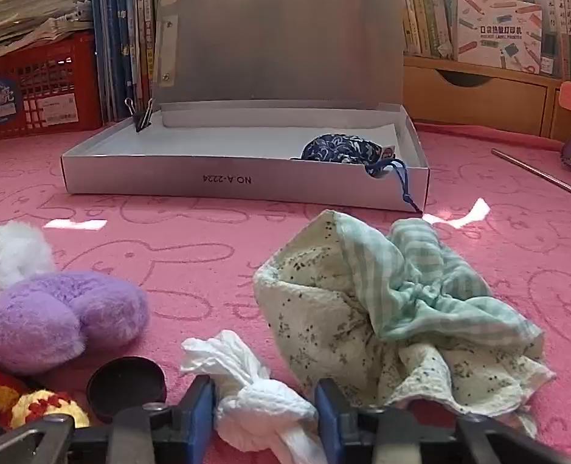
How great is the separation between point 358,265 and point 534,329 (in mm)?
78

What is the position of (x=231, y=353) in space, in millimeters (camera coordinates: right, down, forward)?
(-17, 38, 139)

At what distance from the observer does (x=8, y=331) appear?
147 millimetres

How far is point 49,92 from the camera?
0.577 meters

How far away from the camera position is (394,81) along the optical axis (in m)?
0.507

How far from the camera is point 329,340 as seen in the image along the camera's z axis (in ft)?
0.542

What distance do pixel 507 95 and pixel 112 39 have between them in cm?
52.7

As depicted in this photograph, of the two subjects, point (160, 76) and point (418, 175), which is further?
point (160, 76)

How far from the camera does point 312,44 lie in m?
0.521

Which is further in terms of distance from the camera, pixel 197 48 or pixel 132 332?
pixel 197 48

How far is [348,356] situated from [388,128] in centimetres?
39.1

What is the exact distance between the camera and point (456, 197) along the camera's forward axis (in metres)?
0.355

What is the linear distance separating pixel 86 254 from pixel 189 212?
0.082 meters

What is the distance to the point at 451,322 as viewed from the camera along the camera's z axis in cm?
14.9

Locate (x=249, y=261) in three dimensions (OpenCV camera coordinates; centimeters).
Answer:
(-2.1, 1.7, 26.0)

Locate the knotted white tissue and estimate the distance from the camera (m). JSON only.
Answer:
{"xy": [260, 409], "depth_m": 0.118}

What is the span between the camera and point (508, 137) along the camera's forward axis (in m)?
0.509

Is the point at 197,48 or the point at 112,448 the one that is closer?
the point at 112,448
